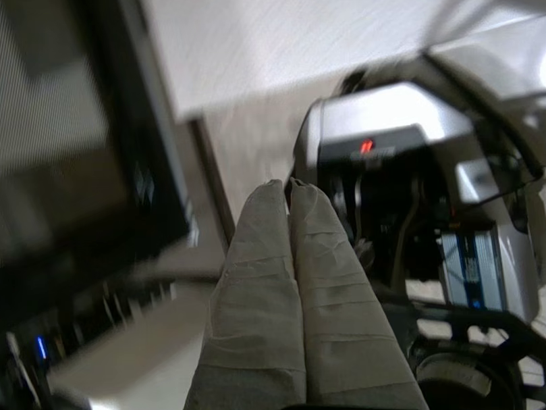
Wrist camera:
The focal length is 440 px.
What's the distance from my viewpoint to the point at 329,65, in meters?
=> 0.374 m
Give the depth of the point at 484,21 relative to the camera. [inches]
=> 11.8 in
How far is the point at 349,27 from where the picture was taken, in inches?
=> 13.9 in
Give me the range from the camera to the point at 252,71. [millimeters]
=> 422 mm
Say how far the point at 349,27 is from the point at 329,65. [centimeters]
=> 3.4 cm
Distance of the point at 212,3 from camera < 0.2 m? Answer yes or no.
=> No
